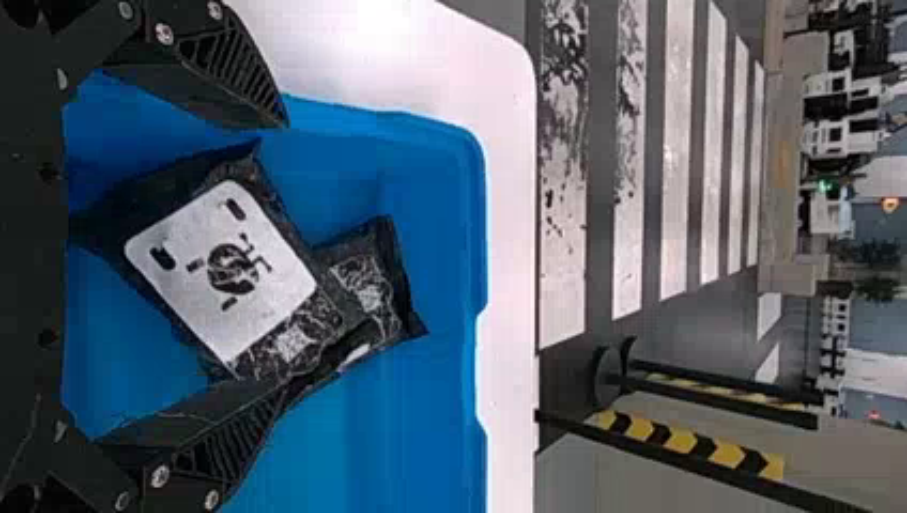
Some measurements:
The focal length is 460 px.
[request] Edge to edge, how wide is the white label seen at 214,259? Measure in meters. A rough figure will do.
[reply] 0.05 meters
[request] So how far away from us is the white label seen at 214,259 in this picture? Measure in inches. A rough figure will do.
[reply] 8 inches
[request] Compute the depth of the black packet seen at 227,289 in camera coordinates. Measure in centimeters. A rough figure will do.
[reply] 20 centimeters
